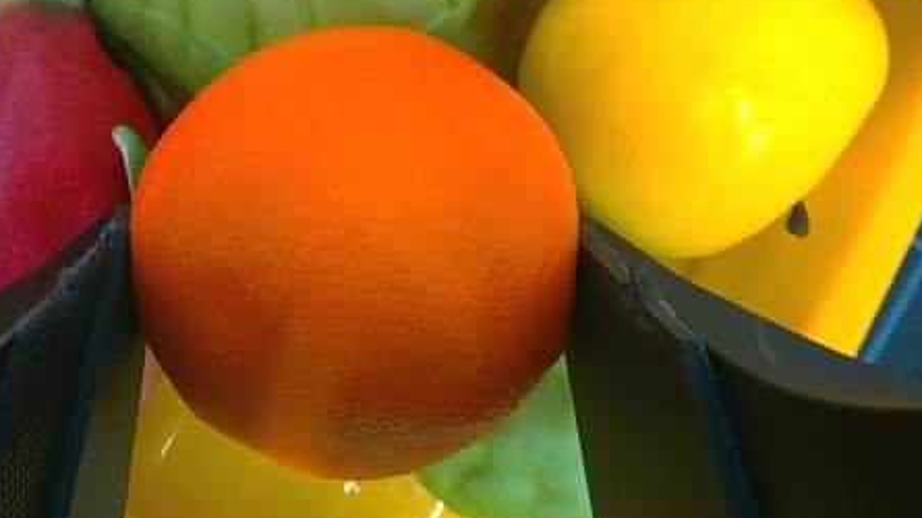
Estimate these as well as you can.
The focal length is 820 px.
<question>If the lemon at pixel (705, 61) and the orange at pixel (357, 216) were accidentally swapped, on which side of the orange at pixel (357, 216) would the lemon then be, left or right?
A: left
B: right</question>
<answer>A</answer>
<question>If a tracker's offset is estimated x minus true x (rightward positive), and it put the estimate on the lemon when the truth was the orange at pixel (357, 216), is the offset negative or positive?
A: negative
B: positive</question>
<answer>B</answer>
